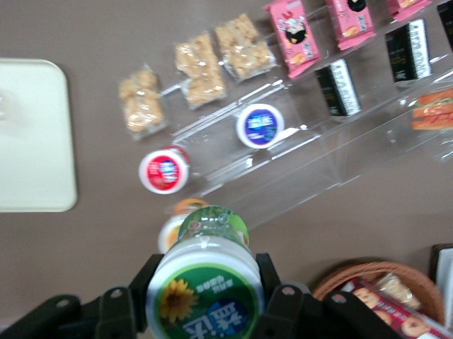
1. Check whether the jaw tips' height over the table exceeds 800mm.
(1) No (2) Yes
(1) No
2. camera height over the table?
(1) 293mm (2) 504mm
(2) 504mm
